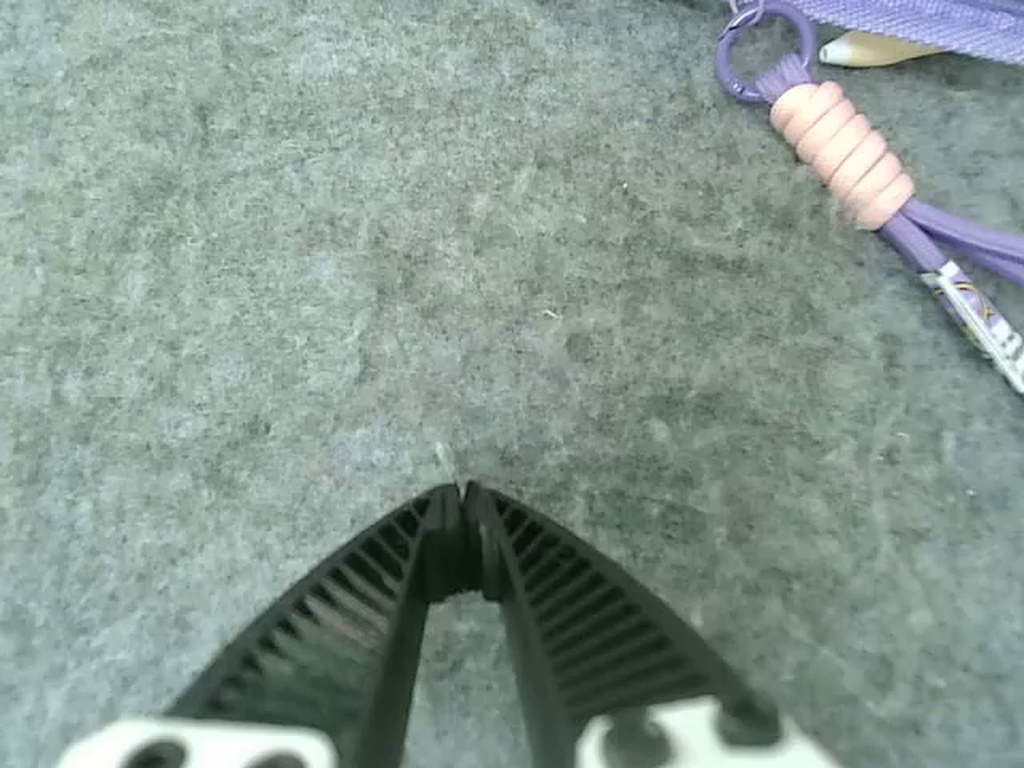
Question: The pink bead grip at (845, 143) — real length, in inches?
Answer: It's 1.6 in long.

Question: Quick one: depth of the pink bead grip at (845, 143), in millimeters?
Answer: The pink bead grip at (845, 143) sits about 172 mm away.

